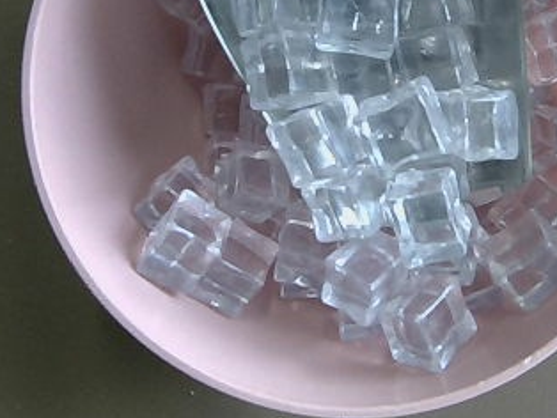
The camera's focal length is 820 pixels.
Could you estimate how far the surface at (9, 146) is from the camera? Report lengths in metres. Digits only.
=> 0.350
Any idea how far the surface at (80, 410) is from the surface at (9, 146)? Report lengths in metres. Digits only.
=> 0.112
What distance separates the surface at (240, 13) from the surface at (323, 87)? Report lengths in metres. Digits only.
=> 0.036
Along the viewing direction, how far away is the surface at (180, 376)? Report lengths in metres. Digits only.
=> 0.352
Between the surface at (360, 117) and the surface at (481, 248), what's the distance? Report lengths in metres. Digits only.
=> 0.062
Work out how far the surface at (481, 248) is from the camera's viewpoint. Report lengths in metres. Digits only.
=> 0.270
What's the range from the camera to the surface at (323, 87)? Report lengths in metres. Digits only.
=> 0.253
